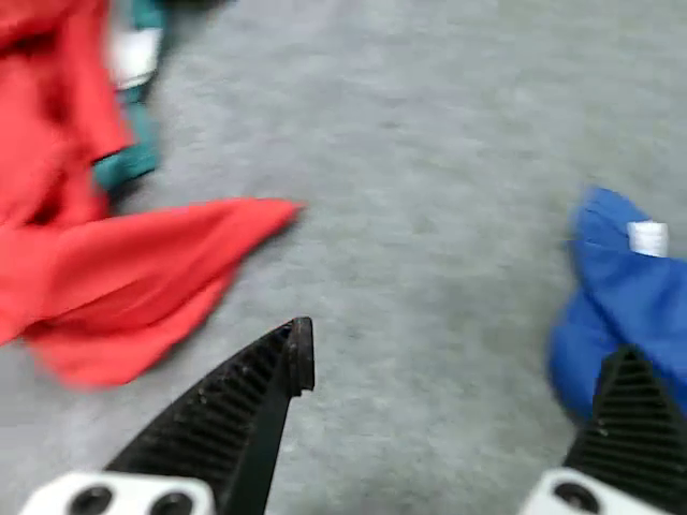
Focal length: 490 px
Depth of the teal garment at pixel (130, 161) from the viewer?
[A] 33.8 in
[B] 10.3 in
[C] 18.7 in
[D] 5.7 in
B
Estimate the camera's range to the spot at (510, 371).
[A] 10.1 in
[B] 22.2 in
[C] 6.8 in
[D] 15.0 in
A
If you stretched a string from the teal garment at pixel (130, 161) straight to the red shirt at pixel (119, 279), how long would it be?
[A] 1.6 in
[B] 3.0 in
B
